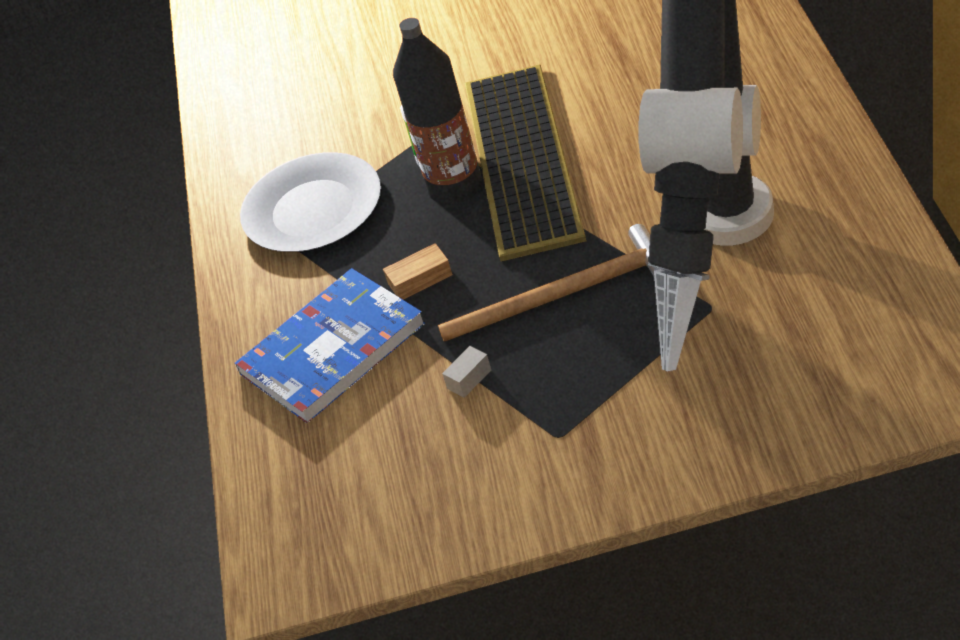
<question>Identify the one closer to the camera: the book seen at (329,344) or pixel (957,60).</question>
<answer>The book seen at (329,344).</answer>
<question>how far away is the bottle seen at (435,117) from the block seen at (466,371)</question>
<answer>About 0.41 meters.</answer>
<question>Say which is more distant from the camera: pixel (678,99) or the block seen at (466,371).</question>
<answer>The block seen at (466,371).</answer>
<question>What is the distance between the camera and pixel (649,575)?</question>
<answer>About 2.97 meters.</answer>
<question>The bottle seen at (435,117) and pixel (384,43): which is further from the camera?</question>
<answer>Pixel (384,43).</answer>
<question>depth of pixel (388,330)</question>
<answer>About 2.27 meters.</answer>
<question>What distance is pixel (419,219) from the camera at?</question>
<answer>About 2.46 meters.</answer>
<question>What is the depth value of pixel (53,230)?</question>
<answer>About 4.05 meters.</answer>
